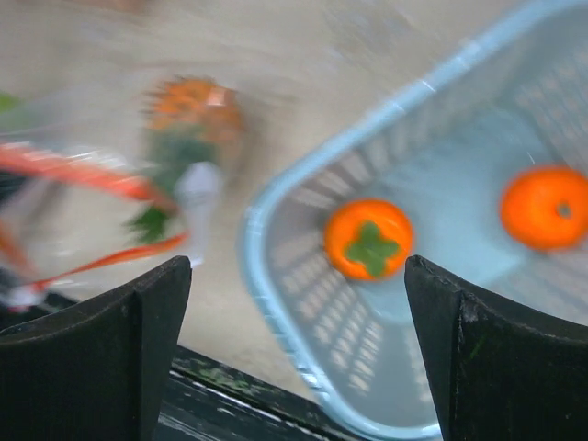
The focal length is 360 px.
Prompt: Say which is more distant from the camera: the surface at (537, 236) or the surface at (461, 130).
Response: the surface at (461, 130)

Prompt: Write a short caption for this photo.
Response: A gripper hovers over a light-coloured basket and a clear plastic bag.

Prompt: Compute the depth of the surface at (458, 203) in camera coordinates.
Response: 14.5 inches

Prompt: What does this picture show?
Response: A blurry view from above, with dark gripper fingers at the bottom, shows a pale basket holding two round orange fruit-like items beside a clear plastic bag with orange and green things in it.

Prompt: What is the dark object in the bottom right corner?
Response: A black gripper finger

